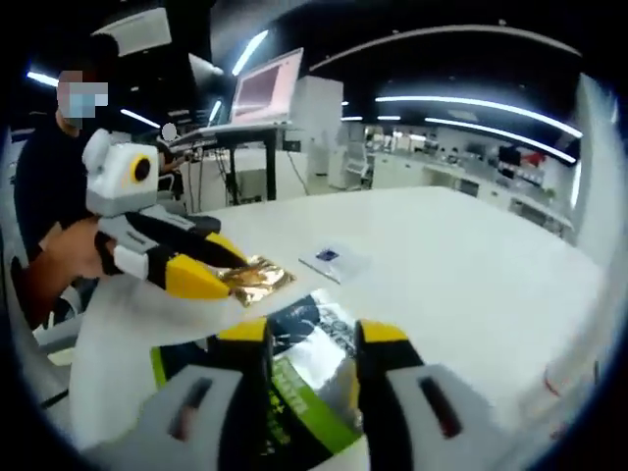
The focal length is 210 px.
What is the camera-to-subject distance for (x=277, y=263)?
0.757 feet

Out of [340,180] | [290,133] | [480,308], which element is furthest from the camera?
[290,133]

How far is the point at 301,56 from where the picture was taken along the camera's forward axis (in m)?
0.419

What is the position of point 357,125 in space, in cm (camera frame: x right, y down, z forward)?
(114.2, -276.3, 468.8)

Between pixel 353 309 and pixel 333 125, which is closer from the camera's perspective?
pixel 353 309

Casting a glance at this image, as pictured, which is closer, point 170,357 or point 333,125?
point 170,357

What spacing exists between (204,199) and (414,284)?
1.734m

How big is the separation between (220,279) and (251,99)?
2.058 ft

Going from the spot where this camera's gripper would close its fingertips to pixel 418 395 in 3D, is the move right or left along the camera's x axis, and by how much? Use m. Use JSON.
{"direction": "right", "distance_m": 0.022}

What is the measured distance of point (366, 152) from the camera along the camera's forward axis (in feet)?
9.819

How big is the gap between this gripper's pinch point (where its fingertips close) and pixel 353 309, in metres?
0.048

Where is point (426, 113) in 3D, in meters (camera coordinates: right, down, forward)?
(2.893, -3.059, 4.037)

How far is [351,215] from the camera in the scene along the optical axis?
1.265 ft

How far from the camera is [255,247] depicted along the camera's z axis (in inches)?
10.29

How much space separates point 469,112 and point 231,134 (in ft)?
17.339

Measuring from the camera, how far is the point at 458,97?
2732 mm

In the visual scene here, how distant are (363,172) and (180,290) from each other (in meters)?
3.245

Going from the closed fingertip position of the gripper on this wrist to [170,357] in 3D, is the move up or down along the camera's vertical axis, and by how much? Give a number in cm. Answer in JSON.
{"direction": "down", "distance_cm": 3.4}

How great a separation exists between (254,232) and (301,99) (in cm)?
470.6

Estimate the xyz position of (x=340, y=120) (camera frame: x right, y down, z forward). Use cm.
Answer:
(62.5, -261.4, 424.9)

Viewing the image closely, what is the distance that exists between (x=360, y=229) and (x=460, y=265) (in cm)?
16.8

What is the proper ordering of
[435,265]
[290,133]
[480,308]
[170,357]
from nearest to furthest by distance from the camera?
[170,357], [480,308], [435,265], [290,133]

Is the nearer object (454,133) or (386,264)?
(386,264)

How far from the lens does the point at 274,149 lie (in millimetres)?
690

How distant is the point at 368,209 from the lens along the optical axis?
42.2 cm

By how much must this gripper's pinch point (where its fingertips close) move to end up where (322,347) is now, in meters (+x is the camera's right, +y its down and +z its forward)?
(-0.005, 0.025, 0.000)

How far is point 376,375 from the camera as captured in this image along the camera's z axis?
6.4 cm
